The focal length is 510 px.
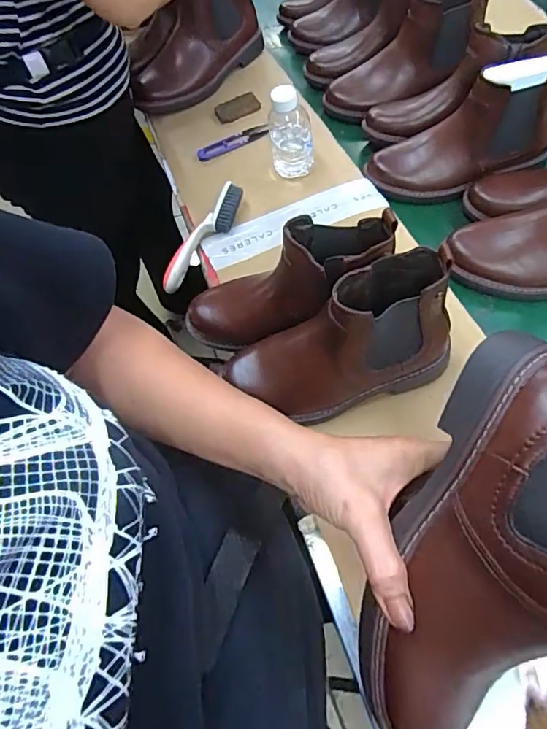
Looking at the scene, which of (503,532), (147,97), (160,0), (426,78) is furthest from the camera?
(147,97)

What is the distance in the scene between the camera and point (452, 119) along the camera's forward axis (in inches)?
23.82

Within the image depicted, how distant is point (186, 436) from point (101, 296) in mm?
116

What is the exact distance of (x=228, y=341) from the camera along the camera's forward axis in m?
0.568

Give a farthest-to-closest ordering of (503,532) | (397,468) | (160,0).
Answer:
(160,0)
(397,468)
(503,532)

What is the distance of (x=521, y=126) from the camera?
1.930ft

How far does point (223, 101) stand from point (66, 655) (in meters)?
0.767

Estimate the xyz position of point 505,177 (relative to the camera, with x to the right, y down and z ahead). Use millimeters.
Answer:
(314, -255, 620)

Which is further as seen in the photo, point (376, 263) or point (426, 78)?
point (426, 78)

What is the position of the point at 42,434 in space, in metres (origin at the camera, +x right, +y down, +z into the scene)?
(-0.098, 0.025, 0.238)

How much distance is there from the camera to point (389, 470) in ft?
1.106

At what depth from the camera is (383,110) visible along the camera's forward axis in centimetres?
69.0

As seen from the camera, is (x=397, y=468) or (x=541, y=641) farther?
(x=397, y=468)

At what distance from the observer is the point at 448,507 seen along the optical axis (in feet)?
0.997

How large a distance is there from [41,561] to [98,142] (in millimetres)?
984

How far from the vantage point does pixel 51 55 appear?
1.915ft

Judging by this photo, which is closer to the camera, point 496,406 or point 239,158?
point 496,406

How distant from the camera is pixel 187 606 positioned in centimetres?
32.5

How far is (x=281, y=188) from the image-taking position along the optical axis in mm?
681

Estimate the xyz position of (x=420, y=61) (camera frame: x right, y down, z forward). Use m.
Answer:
(0.226, -0.465, 0.677)

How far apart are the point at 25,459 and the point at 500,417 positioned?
0.237 metres

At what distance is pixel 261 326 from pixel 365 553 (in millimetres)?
285

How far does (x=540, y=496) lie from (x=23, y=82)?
0.691 metres
